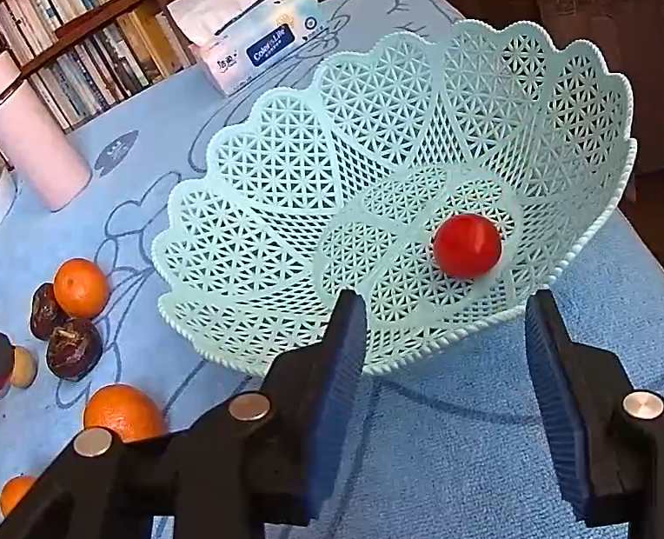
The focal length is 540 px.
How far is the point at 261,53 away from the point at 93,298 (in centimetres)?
28.1

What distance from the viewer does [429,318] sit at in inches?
8.42

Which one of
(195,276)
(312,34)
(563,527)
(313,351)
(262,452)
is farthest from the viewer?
(312,34)

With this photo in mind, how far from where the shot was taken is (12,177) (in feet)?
2.17

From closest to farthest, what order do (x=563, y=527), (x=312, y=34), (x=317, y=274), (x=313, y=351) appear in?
(x=313, y=351), (x=563, y=527), (x=317, y=274), (x=312, y=34)

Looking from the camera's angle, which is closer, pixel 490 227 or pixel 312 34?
pixel 490 227

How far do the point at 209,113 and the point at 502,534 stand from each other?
0.43 m

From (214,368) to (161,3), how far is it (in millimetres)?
1147

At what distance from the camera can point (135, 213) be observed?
401mm

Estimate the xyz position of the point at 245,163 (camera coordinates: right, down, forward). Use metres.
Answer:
(-0.048, -0.057, 0.288)

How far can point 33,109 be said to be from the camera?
452 millimetres

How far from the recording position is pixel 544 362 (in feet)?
0.32

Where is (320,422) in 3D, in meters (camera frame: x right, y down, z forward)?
(-0.003, 0.025, 0.087)

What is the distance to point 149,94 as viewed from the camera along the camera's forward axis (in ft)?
1.99

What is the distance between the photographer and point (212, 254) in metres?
0.25

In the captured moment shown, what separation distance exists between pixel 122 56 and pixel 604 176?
142.8 cm

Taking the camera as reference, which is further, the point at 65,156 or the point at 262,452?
the point at 65,156

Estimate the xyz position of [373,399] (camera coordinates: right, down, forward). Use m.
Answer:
(0.014, 0.050, 0.201)

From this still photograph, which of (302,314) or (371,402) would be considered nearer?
(371,402)

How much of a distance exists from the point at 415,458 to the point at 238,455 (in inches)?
4.51

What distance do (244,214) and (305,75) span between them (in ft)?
0.67

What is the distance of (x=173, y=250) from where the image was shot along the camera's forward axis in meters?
0.24

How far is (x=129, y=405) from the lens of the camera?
220 millimetres
